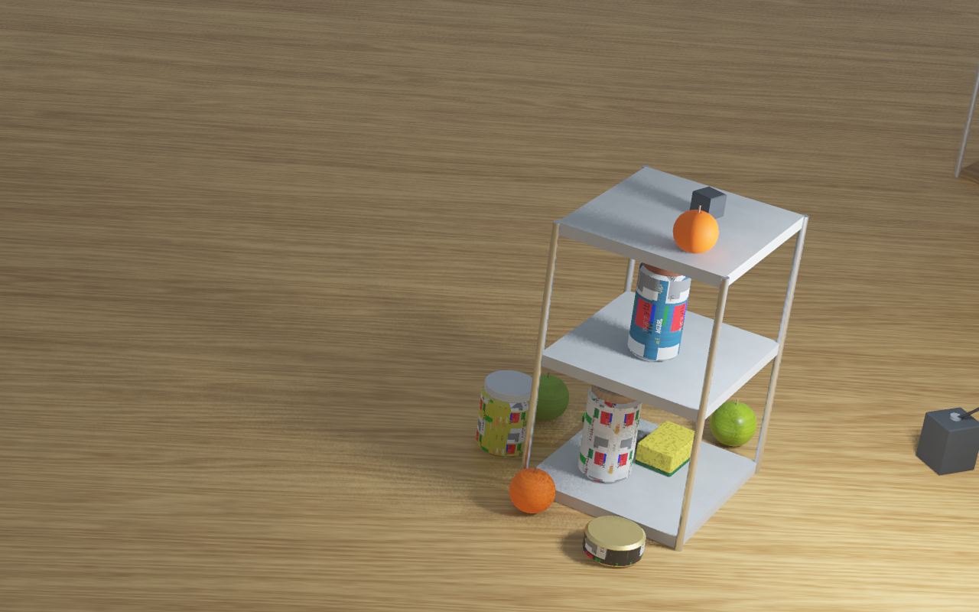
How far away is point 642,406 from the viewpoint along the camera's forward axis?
10.374ft

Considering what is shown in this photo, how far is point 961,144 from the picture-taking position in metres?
4.195

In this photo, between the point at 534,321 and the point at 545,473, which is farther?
the point at 534,321

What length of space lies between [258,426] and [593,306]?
74.2cm

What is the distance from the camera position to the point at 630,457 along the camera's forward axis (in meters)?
2.897

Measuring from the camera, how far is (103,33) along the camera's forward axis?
4469mm

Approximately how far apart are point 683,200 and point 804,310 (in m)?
0.783

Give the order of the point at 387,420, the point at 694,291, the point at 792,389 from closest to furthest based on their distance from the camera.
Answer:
the point at 387,420
the point at 792,389
the point at 694,291

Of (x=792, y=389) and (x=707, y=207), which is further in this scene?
(x=792, y=389)

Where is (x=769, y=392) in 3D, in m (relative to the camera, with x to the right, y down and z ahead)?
(0.412, 0.127, 2.950)

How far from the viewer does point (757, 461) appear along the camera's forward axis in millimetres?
3000

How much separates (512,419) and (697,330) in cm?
30.0

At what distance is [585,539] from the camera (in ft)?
9.020

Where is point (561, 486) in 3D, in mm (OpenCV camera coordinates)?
(104, 259, 2882)

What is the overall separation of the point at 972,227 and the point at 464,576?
5.642ft

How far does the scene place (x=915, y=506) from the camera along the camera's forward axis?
297.1 centimetres

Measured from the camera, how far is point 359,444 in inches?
116.59
